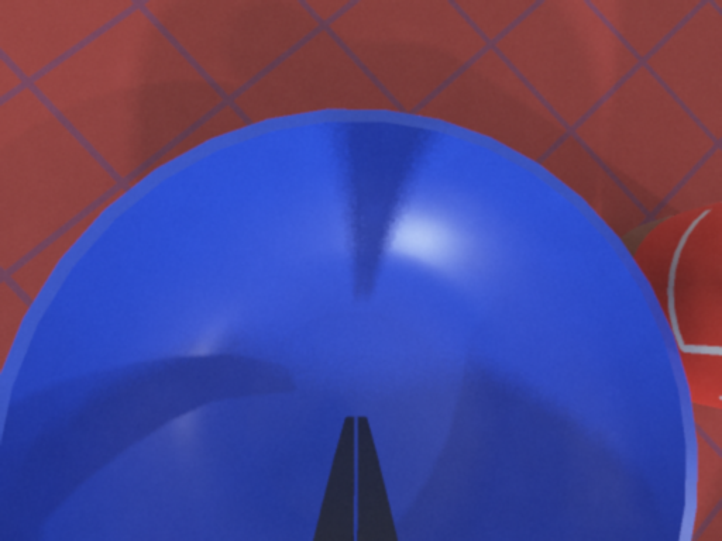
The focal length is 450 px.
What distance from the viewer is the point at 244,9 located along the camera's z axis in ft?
0.495

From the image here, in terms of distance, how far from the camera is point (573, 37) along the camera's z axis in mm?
167

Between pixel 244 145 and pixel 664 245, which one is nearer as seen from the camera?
pixel 244 145

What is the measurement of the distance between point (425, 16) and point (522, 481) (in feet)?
0.514

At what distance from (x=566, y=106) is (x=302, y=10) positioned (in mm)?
99

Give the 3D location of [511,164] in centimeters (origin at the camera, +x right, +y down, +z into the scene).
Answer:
(3.7, -2.6, 11.1)

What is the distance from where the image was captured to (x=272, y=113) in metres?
0.148

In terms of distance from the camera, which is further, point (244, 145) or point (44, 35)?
point (44, 35)

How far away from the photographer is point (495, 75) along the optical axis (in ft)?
0.527

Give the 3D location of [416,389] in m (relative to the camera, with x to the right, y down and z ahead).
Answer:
(0.017, 0.037, 0.140)

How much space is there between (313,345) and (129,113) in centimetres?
9.3

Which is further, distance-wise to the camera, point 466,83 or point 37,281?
point 466,83

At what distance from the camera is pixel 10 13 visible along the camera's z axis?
140 millimetres

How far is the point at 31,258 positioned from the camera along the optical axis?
0.133 m

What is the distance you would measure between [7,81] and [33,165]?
28 millimetres

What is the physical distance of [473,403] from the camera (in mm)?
141

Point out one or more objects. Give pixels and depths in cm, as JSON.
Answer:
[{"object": "bowl", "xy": [333, 317], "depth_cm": 13.9}]

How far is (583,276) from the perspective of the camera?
0.121 meters
